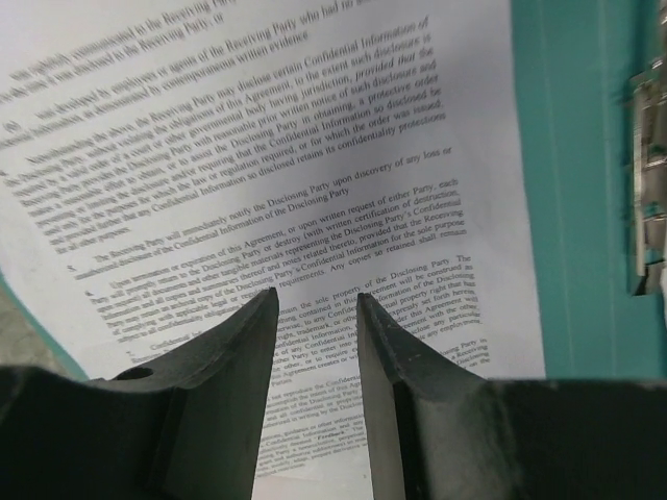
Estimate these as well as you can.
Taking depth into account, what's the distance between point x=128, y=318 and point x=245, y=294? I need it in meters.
Roughly 0.054 m.
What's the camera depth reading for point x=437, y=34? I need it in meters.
It's 0.138 m away.
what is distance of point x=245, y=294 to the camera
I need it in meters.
The depth is 0.178 m.
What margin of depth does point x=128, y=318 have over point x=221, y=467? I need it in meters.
0.102 m behind.
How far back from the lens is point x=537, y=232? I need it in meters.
The camera is 0.171 m from point x=537, y=232.
